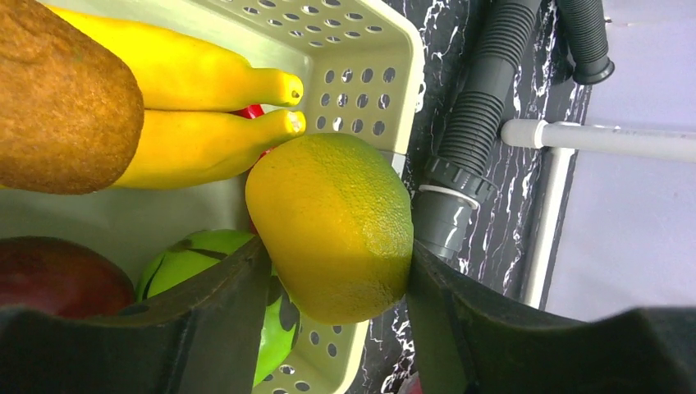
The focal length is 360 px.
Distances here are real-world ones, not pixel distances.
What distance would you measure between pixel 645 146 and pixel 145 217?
1.422ft

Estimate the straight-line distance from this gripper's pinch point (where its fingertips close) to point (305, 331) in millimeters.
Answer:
103

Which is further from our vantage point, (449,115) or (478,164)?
(449,115)

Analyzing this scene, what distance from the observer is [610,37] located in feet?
2.265

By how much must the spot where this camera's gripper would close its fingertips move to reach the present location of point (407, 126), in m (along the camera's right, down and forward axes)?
(0.038, -0.058, 0.043)

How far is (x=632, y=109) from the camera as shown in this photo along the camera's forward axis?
659 mm

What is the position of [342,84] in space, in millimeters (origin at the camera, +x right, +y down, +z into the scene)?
(1, -71, 218)

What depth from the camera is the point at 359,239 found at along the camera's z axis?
0.113 m

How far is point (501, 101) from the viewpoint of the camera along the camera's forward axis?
0.333 metres

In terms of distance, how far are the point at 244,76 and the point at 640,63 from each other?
82.5 centimetres

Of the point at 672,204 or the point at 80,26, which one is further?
the point at 672,204

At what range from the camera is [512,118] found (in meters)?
0.463

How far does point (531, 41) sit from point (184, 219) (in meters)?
0.475

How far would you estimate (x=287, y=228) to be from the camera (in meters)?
0.116

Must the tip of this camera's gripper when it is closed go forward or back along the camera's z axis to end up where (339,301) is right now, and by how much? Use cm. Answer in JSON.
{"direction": "back", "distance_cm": 2.9}

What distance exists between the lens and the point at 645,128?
636 millimetres

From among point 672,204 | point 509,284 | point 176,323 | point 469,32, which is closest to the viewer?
point 176,323

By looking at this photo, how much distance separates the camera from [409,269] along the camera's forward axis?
126mm

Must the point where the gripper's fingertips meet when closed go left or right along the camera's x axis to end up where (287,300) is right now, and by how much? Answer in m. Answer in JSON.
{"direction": "left", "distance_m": 0.023}

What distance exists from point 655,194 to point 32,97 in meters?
0.864

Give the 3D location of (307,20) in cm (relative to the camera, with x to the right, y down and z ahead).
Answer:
(-1.8, -9.4, 18.4)

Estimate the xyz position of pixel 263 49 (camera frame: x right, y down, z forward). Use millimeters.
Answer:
(-47, -91, 212)

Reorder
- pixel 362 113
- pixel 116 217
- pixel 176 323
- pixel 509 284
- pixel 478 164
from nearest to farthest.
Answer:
pixel 176 323
pixel 116 217
pixel 362 113
pixel 478 164
pixel 509 284

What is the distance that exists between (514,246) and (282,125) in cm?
52.9

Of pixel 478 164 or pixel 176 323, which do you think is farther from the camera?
pixel 478 164

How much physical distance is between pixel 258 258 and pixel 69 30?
87 mm

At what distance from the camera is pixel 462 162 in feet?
1.035
